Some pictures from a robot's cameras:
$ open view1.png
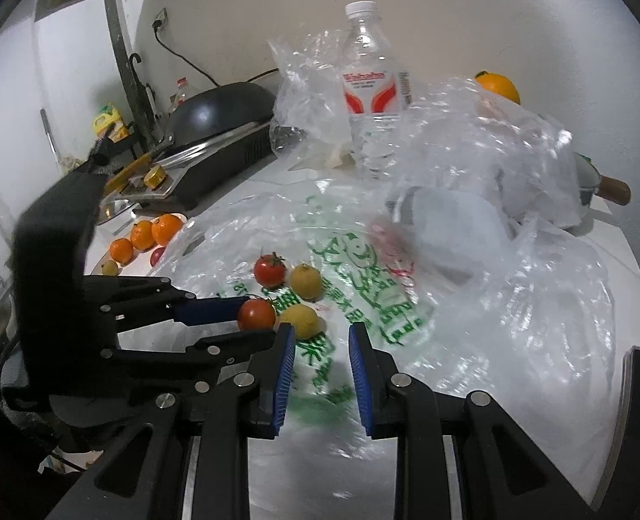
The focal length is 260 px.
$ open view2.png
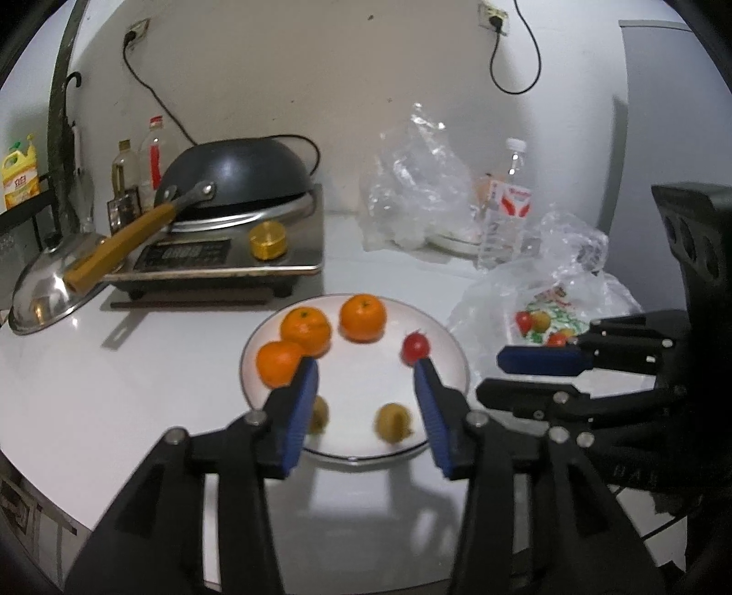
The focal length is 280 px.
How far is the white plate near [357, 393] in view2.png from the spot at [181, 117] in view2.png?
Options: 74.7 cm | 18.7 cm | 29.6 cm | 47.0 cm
74.7 cm
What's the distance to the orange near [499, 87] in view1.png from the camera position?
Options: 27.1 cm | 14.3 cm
27.1 cm
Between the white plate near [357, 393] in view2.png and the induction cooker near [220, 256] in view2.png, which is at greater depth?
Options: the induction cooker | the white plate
the induction cooker
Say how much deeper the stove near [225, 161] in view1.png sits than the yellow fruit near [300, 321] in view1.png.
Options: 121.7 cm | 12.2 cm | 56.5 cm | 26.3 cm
26.3 cm
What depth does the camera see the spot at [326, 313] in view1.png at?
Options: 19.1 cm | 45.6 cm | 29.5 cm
19.1 cm
